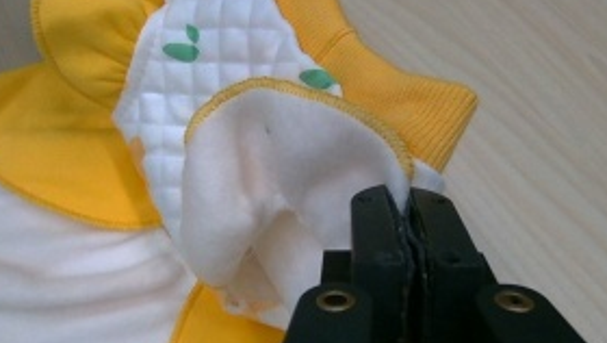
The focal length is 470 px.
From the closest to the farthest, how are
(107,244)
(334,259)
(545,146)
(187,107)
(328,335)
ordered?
1. (328,335)
2. (334,259)
3. (187,107)
4. (107,244)
5. (545,146)

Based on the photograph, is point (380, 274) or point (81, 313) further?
point (81, 313)

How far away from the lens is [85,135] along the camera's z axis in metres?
0.221

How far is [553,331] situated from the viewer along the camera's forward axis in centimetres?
5.8

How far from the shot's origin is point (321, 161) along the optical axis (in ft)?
0.364

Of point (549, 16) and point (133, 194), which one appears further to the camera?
point (549, 16)

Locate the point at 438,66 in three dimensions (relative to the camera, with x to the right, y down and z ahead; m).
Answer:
(0.073, -0.056, 0.249)

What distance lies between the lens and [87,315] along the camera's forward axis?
18.4 centimetres

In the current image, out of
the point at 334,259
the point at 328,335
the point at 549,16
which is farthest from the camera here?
the point at 549,16

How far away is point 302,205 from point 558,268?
0.444ft

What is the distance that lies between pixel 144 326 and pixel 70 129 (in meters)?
0.098

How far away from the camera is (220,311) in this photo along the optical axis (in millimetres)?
181

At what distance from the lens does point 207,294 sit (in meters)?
0.185

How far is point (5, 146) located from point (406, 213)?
197 mm

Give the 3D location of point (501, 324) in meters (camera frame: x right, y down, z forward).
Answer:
(0.027, 0.021, 0.061)

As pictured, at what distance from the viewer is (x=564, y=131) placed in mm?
226

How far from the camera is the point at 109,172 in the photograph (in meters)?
0.211

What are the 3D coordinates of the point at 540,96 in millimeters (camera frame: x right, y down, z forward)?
(125, -40, 238)

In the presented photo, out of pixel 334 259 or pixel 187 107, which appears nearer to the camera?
pixel 334 259

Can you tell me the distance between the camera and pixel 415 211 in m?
0.092

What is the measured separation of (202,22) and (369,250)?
0.390ft

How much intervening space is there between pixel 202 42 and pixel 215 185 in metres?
0.065

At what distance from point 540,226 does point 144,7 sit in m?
0.185
